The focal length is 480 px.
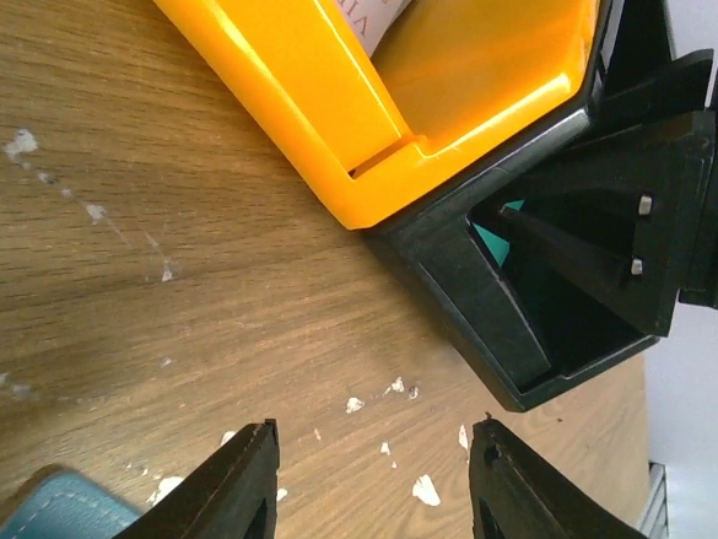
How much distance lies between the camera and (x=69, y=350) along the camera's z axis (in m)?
0.103

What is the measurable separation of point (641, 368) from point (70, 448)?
0.543 m

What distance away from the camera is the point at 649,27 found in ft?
0.716

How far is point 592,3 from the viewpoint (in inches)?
4.93

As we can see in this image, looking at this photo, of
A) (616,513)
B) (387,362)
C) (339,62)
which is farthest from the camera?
(616,513)

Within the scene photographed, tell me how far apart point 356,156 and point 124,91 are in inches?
2.21

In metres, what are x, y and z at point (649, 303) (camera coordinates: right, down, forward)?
(0.088, 0.010, 0.142)

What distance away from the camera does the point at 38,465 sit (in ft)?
0.322

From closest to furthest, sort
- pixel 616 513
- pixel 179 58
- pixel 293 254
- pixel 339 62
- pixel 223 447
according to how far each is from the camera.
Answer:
pixel 223 447
pixel 339 62
pixel 179 58
pixel 293 254
pixel 616 513

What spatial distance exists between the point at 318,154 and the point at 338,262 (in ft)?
0.182

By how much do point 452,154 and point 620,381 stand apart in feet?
1.338

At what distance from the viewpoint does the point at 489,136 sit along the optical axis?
0.387 feet

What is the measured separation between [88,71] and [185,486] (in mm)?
92

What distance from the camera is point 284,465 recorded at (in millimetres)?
145

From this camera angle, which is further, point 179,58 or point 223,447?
point 179,58

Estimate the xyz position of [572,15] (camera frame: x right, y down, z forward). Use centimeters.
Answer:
(5.4, -6.4, 12.0)

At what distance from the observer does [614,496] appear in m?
0.413

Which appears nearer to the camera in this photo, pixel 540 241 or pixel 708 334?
pixel 540 241

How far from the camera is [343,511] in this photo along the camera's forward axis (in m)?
0.162

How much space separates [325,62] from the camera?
0.339 feet

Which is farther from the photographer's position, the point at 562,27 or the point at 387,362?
the point at 387,362

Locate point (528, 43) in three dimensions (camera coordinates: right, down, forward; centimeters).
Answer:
(4.3, -5.7, 12.0)
